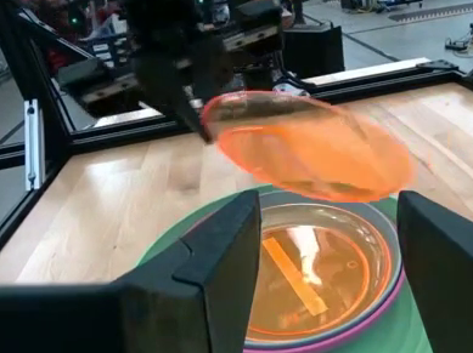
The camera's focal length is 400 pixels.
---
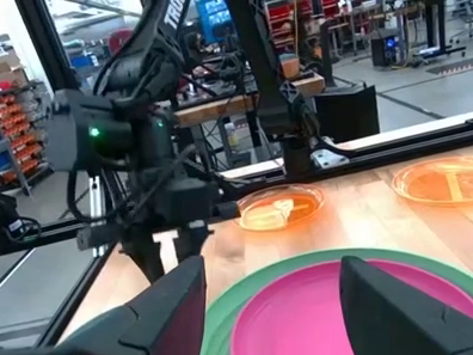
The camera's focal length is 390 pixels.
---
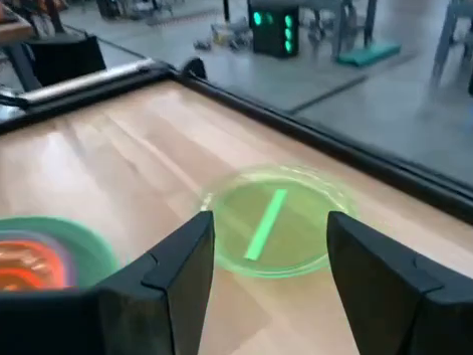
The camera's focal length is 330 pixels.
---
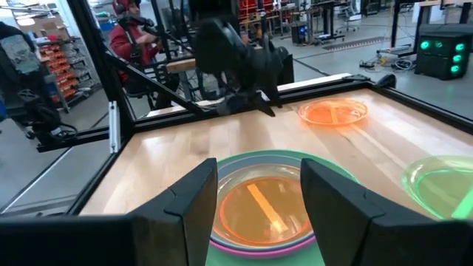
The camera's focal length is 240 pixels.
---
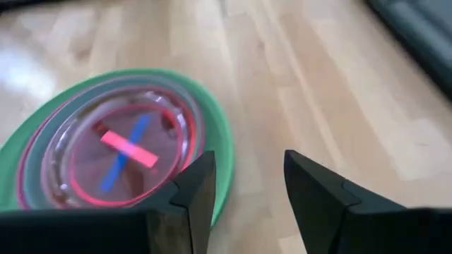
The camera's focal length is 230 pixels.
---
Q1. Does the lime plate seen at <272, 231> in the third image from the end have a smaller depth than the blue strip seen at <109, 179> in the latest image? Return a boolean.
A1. False

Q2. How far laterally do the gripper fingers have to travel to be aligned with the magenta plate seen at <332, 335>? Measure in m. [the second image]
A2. Right 0.07 meters.

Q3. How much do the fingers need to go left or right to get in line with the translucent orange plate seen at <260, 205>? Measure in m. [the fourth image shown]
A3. Right 0.02 meters.

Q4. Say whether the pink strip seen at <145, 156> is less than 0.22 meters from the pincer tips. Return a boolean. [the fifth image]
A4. True

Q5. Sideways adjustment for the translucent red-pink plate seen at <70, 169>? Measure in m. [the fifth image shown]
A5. Left 0.17 meters.

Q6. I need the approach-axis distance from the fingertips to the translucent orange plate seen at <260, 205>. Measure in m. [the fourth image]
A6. 0.17 meters.

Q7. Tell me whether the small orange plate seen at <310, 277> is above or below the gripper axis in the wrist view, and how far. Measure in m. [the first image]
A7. Down 0.15 meters.

